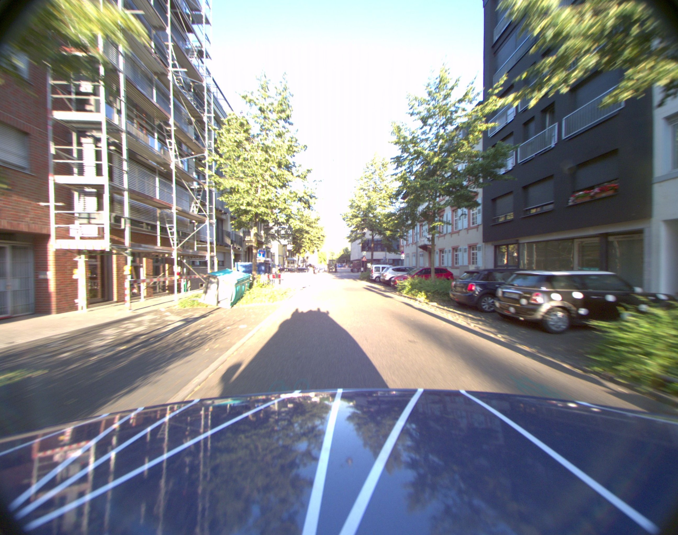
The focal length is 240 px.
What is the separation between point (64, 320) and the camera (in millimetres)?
7592

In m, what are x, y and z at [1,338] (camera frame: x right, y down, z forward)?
(-8.17, 1.65, 5.75)

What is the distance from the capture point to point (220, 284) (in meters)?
8.90

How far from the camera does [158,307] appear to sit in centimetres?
1009

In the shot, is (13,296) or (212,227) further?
(212,227)

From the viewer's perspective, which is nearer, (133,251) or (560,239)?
(133,251)

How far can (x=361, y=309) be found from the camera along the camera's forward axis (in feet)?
30.4

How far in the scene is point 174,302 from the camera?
11.4 m

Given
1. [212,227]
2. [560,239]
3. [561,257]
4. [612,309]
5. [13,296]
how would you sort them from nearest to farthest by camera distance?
[612,309] < [13,296] < [560,239] < [561,257] < [212,227]

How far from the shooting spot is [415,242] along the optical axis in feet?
99.0

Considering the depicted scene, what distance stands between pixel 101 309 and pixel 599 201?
20.3 metres

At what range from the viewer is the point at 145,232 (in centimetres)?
1052

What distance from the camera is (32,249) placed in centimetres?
777

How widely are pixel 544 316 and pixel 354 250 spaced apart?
50.9 metres

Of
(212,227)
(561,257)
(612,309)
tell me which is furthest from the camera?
(212,227)

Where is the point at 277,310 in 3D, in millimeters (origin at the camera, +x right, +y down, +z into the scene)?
(-2467, 1571, 9321)

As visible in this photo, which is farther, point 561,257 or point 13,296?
point 561,257

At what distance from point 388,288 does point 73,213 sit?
16690mm

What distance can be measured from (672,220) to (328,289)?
50.5 feet

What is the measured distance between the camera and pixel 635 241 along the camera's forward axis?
9.79m

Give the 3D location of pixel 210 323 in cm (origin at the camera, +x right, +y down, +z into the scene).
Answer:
(-402, 163, 735)

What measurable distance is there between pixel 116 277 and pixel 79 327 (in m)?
4.13

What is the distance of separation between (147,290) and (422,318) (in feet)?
42.7
